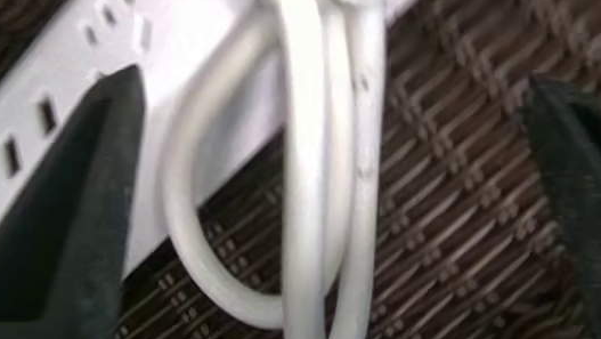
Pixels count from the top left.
(1) Taking depth into account, what's the distance between the point at 8,145 and the point at 488,123?
Solution: 11.9 cm
(2) Compute the norm of the vector from the point at 525,2 to the point at 468,192.
Solution: 5.1 cm
(3) what depth is the point at 479,140 at
Solution: 19.1 cm
(4) depth of the point at 276,226
Solution: 20.3 cm
